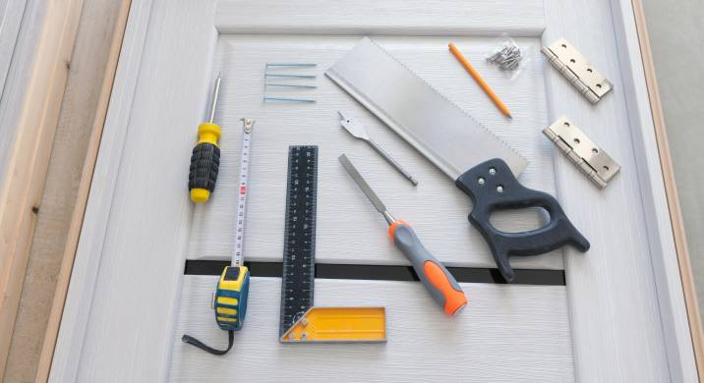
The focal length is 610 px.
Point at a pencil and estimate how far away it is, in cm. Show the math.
Position in the image: (480, 81)
Opposite edges: (449, 43), (511, 118)
Size in the image = √((511 - 449)² + (118 - 43)²) = 97 px
Physical size ≈ 14.9 cm
Distance = focal length × physical size / size in the image = 610 × 14.9 / 97 = 93.7 cm
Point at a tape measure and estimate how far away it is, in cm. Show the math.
Position in the image: (236, 270)
Opposite edges: (220, 353), (252, 121)
Size in the image = √((252 - 220)² + (353 - 121)²) = 234 px
Physical size ≈ 30.5 cm
Distance = focal length × physical size / size in the image = 610 × 30.5 / 234 = 79.5 cm
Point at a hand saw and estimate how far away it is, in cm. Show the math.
Position in the image: (455, 151)
Opposite edges: (351, 51), (583, 251)
Size in the image = √((583 - 351)² + (251 - 51)²) = 306 px
Physical size ≈ 45.7 cm
Distance = focal length × physical size / size in the image = 610 × 45.7 / 306 = 91.1 cm
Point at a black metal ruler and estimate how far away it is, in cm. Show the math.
Position in the image: (299, 236)
Opposite edges: (279, 336), (307, 145)
Size in the image = √((307 - 279)² + (336 - 145)²) = 193 px
Physical size ≈ 27.3 cm
Distance = focal length × physical size / size in the image = 610 × 27.3 / 193 = 86.3 cm
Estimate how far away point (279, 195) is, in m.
0.899
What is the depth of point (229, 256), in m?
0.867
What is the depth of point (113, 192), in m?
0.880
